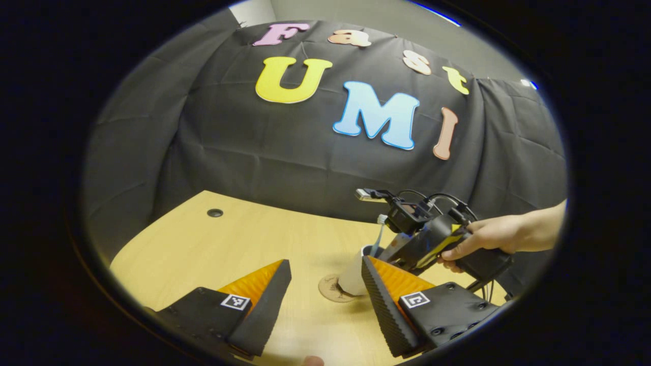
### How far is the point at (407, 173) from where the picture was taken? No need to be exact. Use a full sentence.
From where the picture was taken, the point at (407, 173) is about 78 centimetres away.

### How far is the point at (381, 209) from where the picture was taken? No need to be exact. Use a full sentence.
From where the picture was taken, the point at (381, 209) is about 81 centimetres away.

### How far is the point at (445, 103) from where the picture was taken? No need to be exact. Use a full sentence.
From where the picture was taken, the point at (445, 103) is about 69 centimetres away.

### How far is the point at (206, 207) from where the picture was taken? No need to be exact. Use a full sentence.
From where the picture was taken, the point at (206, 207) is about 51 centimetres away.

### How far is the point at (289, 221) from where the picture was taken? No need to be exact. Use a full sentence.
From where the picture was taken, the point at (289, 221) is about 60 centimetres away.

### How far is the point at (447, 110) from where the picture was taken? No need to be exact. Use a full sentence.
From where the picture was taken, the point at (447, 110) is about 69 centimetres away.

